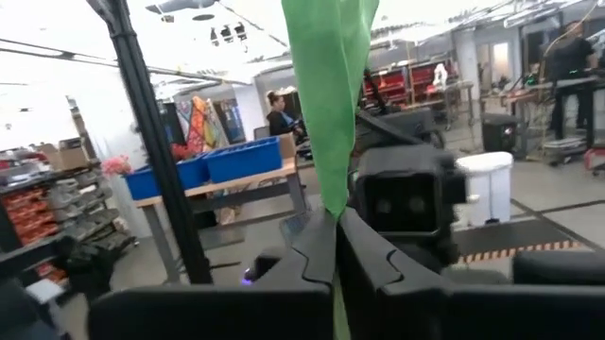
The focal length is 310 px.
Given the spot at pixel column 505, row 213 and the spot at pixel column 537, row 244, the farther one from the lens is the spot at pixel column 505, row 213.
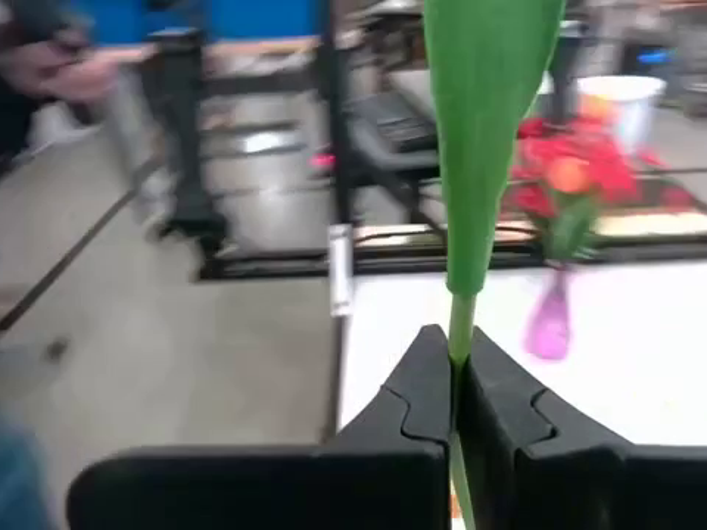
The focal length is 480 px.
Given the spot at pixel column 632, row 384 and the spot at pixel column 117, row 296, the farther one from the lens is the spot at pixel column 117, row 296.
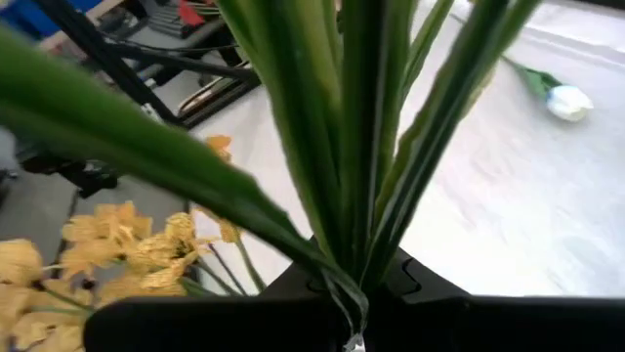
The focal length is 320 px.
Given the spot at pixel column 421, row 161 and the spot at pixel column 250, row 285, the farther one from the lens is the spot at pixel column 250, row 285.
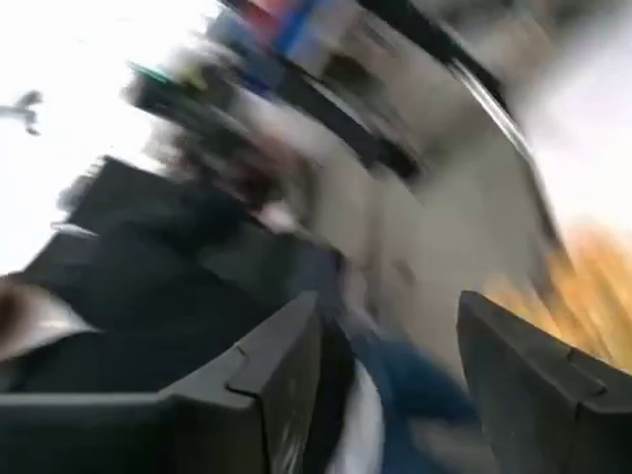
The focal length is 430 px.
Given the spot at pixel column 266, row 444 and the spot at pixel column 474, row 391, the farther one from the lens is the spot at pixel column 474, row 391.
